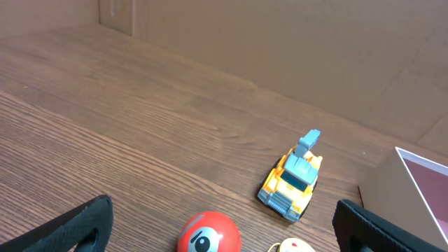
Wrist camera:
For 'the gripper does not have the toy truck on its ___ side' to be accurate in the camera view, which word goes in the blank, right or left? left
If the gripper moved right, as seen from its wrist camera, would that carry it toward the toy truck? yes
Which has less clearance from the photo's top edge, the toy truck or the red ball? the toy truck
